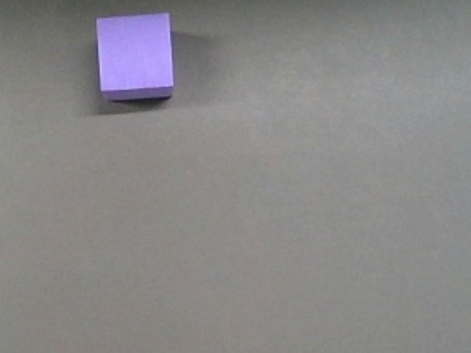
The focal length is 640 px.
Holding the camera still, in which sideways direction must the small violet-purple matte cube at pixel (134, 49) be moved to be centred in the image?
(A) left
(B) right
B
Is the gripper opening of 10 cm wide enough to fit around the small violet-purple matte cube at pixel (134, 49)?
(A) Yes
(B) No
A
